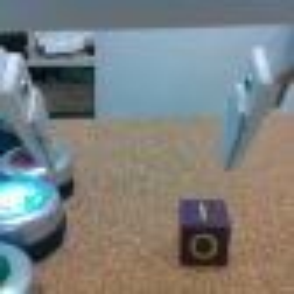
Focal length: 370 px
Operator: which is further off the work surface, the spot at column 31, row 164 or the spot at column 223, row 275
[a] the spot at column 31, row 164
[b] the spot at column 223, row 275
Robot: a
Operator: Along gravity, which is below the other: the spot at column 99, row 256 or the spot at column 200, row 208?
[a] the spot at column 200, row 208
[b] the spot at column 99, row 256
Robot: b
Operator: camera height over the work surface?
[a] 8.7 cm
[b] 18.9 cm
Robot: b
